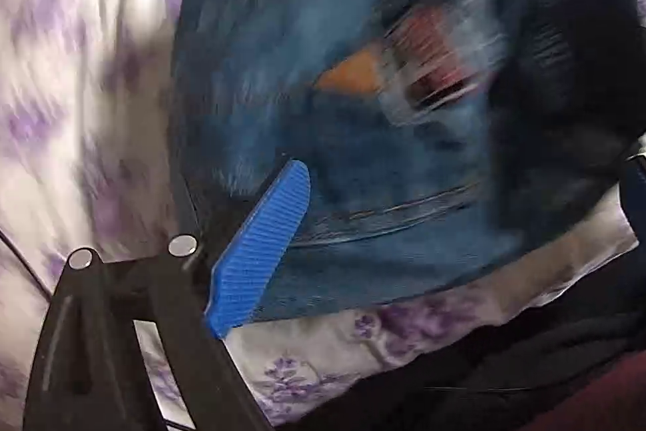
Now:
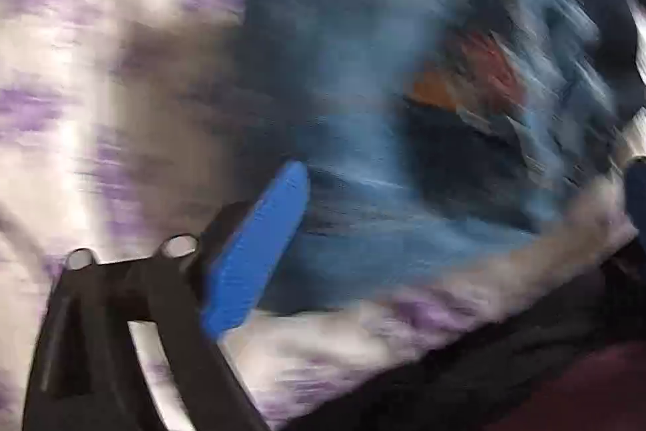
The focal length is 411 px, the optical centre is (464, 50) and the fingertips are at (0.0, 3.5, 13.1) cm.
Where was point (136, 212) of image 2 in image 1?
[121, 217]
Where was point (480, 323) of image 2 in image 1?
[473, 327]
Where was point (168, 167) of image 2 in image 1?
[148, 172]
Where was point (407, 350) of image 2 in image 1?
[396, 356]
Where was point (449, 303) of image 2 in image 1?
[439, 308]
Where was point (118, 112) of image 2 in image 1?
[107, 124]
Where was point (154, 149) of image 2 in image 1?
[139, 156]
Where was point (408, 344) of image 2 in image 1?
[396, 350]
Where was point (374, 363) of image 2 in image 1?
[361, 368]
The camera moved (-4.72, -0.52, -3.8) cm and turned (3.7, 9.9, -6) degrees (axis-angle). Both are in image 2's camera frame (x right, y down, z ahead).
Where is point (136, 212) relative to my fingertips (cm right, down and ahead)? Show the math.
Same point in image 1: (121, 217)
Lens distortion: too large to triangulate
Estimated depth ≈ 14.4 cm
Right of the camera ≈ -16.5 cm
Down from the camera ≈ 8.2 cm
Offset = (right, down, depth) − fingertips = (-16.5, 8.2, 14.4) − (0.0, 3.5, 13.1) = (-16.5, 4.7, 1.3) cm
Would the fingertips close on that exact spot? no
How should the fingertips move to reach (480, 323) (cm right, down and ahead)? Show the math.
Same point in image 1: (473, 327)
Lens distortion: noticeable, but triangulation still works here
Without the rotation = (473, 327) rotated by (-3.7, -9.9, 6) degrees = (368, 368)
Shift in x = 368 − 480 = -112 px
Pixels from centre = 368 − 464 = -96 px
Depth = (focal length × move right − pixels from centre × move ahead) / shift = (411 × (-4.72) − (-96) × (-3.8)) / (-112) = (-1939.92 − 364.8) / (-112) = -2304.72 / (-112) = 20.6 cm
Right of the camera ≈ 0.9 cm
Down from the camera ≈ 16.4 cm
Offset = (right, down, depth) − fingertips = (0.9, 16.4, 20.6) − (0.0, 3.5, 13.1) = (0.9, 12.9, 7.5) cm
Would the fingertips close on that exact spot? no
